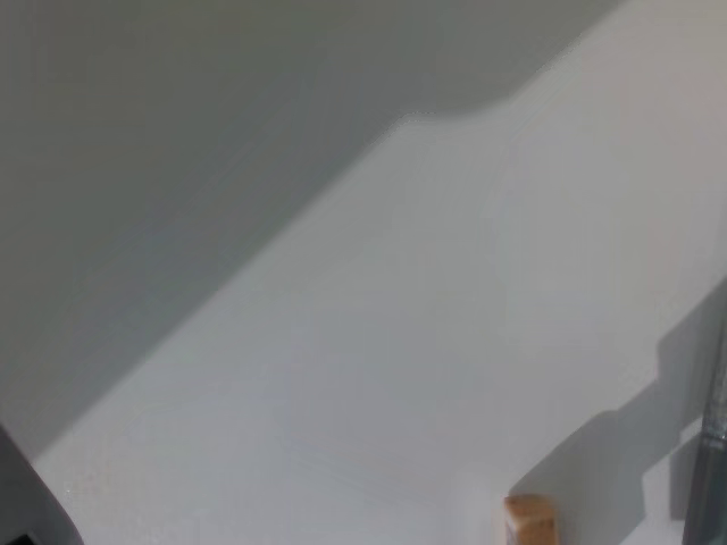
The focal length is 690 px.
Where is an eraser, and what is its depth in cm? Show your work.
Pixel: (532, 520)
Edge pixels: (503, 519), (556, 519)
Apparent size = 556 - 503 = 53 px
Physical size ≈ 1.5 cm
Depth = focal length · physical size / apparent size = 690 · 1.5 / 53 = 19.5 cm
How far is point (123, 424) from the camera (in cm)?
22.1
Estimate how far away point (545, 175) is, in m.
0.21
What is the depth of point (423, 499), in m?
0.21
